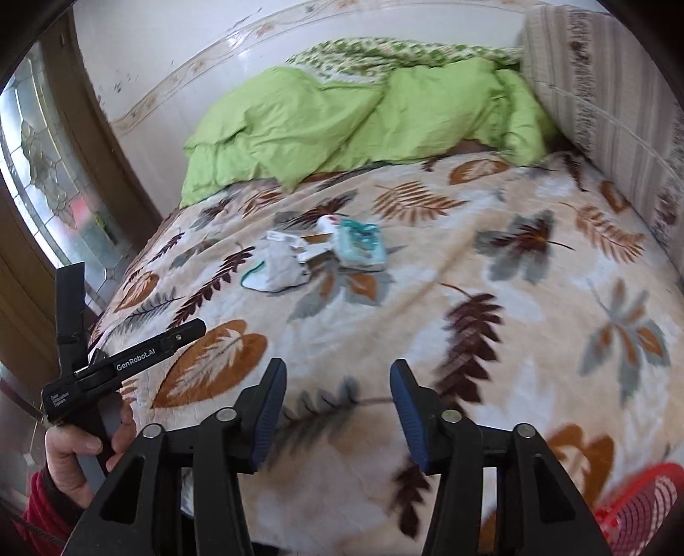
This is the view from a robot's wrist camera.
depth reading for point <485, 413>: 16.3 centimeters
point <283, 187> depth (from camera): 58.0 centimeters
point <158, 217> camera range: 103.5 centimeters
camera proximity point <454, 483> vs point <547, 261>: point <454, 483>
